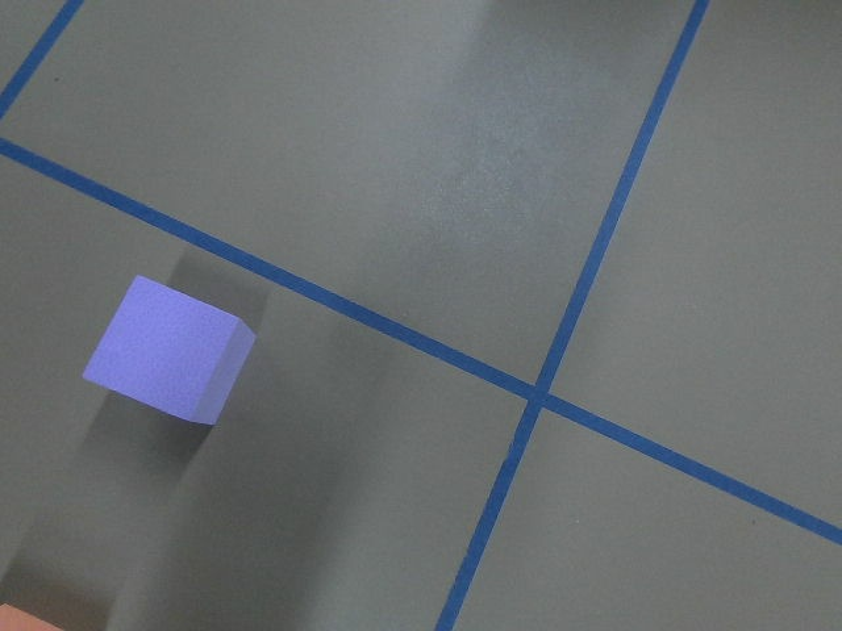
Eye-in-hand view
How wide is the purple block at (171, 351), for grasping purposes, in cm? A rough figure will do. 7 cm.
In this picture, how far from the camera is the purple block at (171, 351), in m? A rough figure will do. 0.32 m.
